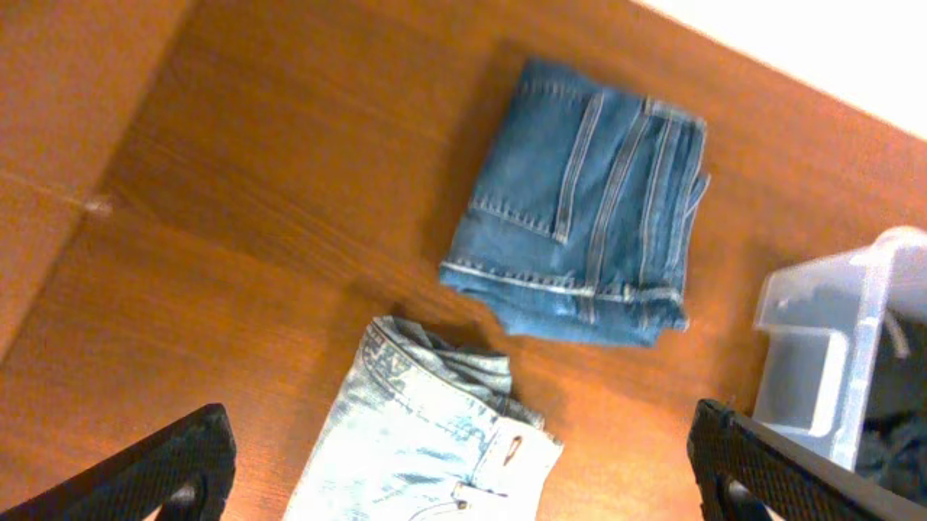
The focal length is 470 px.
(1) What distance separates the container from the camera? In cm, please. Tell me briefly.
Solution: Looks like 38.9cm.
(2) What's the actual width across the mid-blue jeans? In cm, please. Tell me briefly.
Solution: The mid-blue jeans: about 20.9cm.
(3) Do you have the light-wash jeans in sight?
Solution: Yes
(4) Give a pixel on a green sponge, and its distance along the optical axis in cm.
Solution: There isn't a green sponge in this view.
